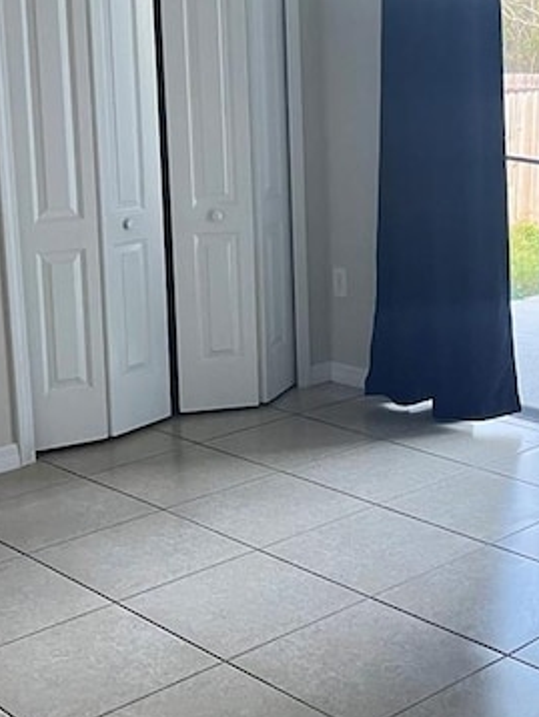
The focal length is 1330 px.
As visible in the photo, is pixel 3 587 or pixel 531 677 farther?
pixel 3 587

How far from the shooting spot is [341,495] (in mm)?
4162

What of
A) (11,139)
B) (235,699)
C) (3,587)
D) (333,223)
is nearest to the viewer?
(235,699)

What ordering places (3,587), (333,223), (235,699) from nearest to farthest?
(235,699) → (3,587) → (333,223)

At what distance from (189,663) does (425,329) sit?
1.99 m

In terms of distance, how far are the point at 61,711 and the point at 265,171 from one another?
8.42 ft

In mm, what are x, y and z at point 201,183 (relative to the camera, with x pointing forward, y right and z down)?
(4882, -248, -644)

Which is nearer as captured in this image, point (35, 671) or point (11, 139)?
point (35, 671)

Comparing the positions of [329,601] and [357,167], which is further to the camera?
[357,167]

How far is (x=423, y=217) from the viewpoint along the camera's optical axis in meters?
4.74

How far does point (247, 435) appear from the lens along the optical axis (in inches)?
190

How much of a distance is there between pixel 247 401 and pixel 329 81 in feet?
4.24

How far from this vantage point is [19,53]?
4.34 m

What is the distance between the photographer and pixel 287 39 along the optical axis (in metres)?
5.04

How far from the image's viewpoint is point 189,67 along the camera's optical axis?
15.6 ft

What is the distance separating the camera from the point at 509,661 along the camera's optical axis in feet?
10.0

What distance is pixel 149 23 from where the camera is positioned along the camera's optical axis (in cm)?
464

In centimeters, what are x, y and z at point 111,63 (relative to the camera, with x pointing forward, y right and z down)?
(455, -54, -101)

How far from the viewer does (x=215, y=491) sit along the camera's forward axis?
14.0ft

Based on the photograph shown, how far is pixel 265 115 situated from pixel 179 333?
0.88 m

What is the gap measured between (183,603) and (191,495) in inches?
31.7

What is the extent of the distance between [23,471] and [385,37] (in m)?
1.96

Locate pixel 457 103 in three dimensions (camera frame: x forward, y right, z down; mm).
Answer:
(4526, 652, -887)
